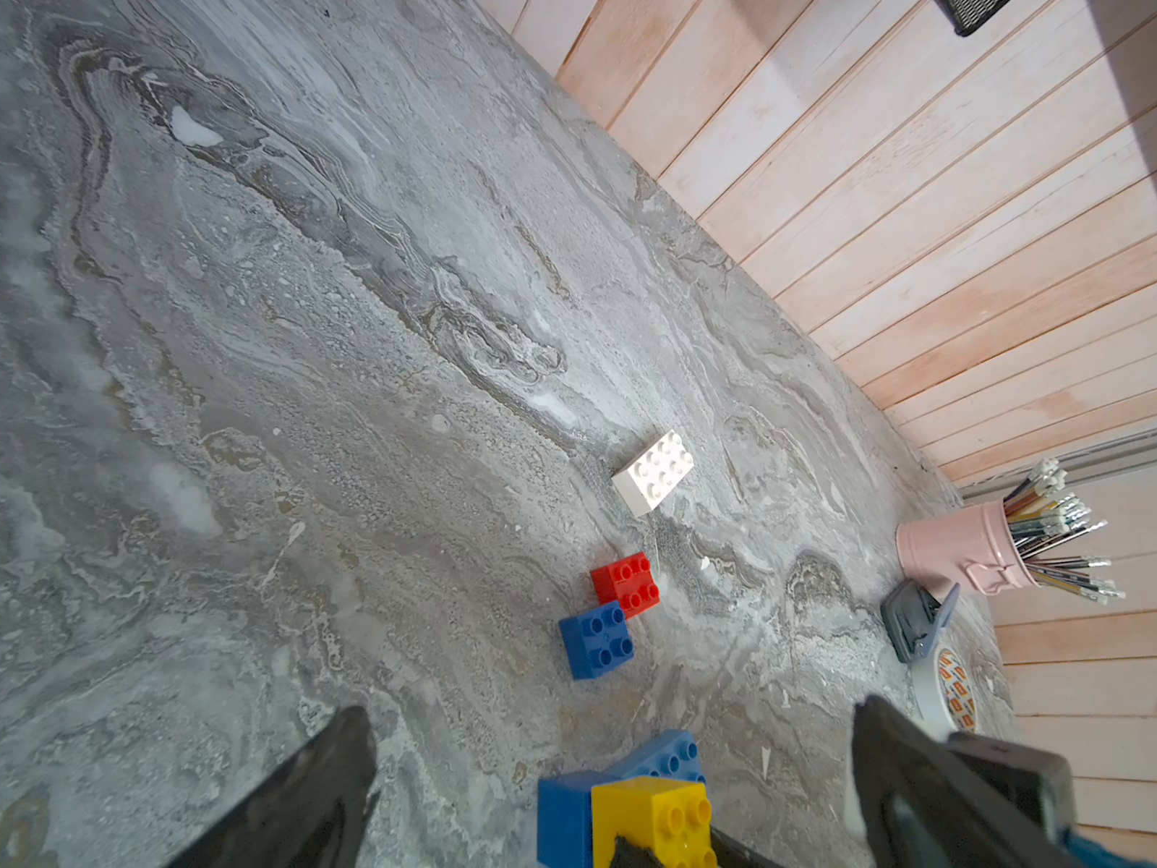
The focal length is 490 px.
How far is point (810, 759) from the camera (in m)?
0.365
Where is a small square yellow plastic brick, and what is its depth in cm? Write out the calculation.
Position in the image: (657, 811)
Edges: (592, 822), (710, 822)
Apparent span = 710 − 592 = 118 px
Actual span ≈ 4.9 cm
Depth = focal length × actual span ÷ apparent span = 490 × 4.9 ÷ 118 = 20.3 cm
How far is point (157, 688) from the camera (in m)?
0.170
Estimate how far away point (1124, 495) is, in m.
0.696
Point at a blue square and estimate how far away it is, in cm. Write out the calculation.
Position in the image: (599, 646)
Edges: (567, 653), (627, 631)
Apparent span = √((627 − 567)² + (653 − 631)²) = 64 px
Actual span ≈ 3.5 cm
Depth = focal length × actual span ÷ apparent span = 490 × 3.5 ÷ 64 = 26.8 cm
